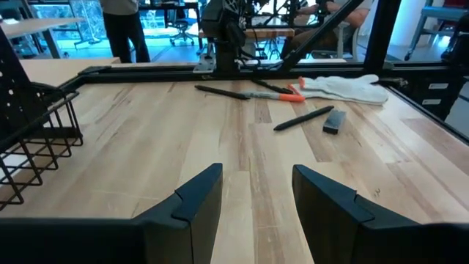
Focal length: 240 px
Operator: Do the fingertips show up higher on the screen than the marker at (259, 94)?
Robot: No.
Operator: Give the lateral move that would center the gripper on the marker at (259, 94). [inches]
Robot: Probably 1.4 in to the right.
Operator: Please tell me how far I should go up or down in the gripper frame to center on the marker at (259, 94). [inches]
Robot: The gripper should go 1.5 in down.
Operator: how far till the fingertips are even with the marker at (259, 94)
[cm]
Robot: Something like 40.0 cm.
